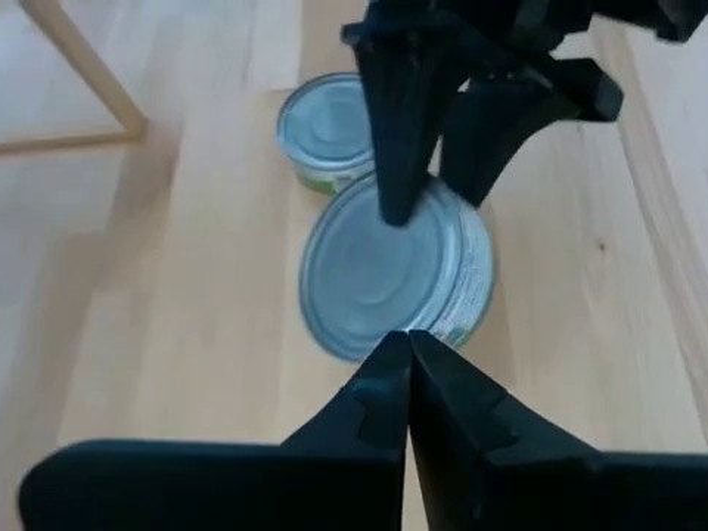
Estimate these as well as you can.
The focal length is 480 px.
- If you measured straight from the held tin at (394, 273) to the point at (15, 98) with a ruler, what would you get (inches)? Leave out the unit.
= 16.8
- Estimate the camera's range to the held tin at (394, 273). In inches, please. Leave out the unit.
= 7.4
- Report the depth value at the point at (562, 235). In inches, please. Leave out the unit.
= 12.0
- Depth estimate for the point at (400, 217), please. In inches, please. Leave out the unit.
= 7.6
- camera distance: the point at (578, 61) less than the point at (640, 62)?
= yes
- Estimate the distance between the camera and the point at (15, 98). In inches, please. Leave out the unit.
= 16.7
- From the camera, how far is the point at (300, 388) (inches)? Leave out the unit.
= 11.3
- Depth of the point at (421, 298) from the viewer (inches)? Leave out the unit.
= 7.0
